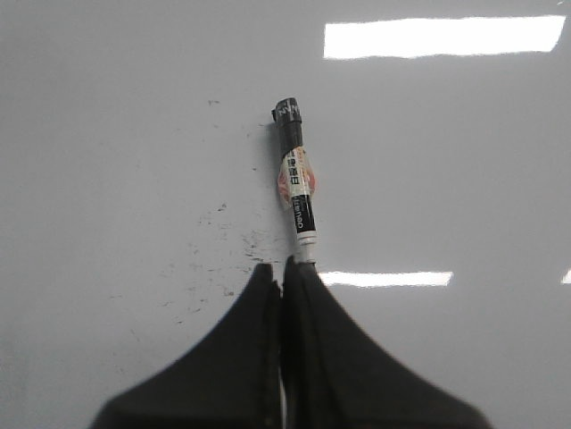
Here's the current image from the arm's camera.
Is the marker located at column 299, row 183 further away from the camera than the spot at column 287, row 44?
No
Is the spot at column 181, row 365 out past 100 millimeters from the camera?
No
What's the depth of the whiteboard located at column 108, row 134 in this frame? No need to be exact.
Approximately 366 millimeters
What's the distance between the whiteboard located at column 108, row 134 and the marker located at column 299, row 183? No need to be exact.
Approximately 168 millimeters
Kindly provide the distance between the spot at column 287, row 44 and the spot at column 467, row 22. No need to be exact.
Approximately 161 millimeters
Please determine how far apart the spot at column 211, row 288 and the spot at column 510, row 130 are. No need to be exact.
Approximately 278 millimeters
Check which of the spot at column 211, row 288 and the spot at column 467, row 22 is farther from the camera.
The spot at column 467, row 22
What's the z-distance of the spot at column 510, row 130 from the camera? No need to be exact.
Approximately 370 millimeters
